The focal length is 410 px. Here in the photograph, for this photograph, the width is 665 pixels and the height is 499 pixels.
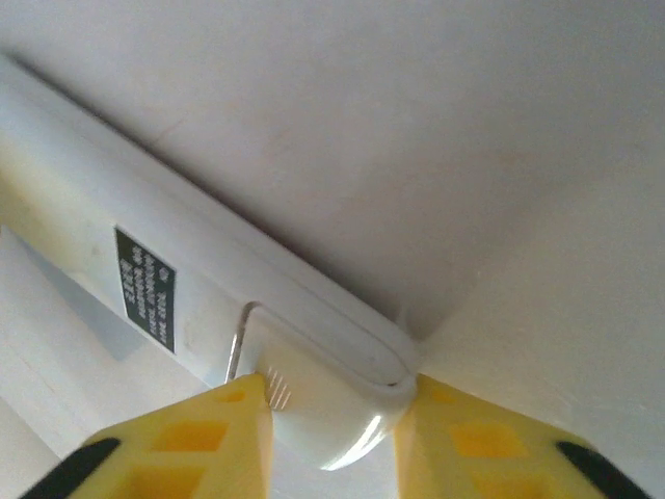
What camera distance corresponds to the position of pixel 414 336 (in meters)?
0.09

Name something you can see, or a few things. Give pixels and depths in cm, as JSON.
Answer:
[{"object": "small dark label", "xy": [144, 289], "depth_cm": 9.4}]

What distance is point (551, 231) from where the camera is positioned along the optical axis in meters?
0.06

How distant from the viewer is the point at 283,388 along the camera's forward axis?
87mm

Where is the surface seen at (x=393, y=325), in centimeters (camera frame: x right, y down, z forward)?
(1.2, 1.5, 8.1)

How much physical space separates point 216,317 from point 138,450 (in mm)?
30

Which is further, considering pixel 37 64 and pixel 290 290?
pixel 37 64

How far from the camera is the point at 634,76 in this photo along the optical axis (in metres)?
0.05

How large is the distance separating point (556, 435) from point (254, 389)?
54 millimetres

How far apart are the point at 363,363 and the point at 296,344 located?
0.043 ft

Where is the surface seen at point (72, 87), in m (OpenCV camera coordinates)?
(-0.062, -0.039, 0.097)

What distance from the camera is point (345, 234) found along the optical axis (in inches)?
3.15

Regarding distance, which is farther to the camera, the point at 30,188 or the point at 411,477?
the point at 30,188

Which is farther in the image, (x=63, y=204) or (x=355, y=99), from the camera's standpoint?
(x=63, y=204)

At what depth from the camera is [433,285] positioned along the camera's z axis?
0.08m

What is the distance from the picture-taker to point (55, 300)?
186mm

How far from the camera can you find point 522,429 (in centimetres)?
6.7

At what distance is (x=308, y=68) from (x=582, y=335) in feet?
0.20
